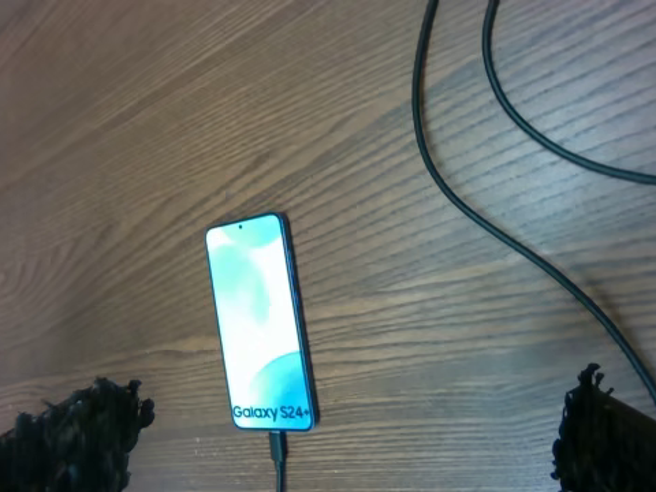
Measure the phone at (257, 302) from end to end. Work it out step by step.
Actual size ≈ 15.7 cm
Edges: (244, 219), (277, 429)
Apparent size = √((277 − 244)² + (429 − 219)²) = 213 px
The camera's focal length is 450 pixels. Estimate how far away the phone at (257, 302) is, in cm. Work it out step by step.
Depth = focal length × actual size ÷ apparent size = 450 × 15.7 ÷ 213 = 33.2 cm
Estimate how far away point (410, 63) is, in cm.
28.4
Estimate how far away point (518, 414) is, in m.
0.262
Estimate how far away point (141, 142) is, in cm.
38.9
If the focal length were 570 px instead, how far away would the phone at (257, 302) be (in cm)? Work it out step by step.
Depth = focal length × actual size ÷ apparent size = 570 × 15.7 ÷ 213 = 42.0 cm
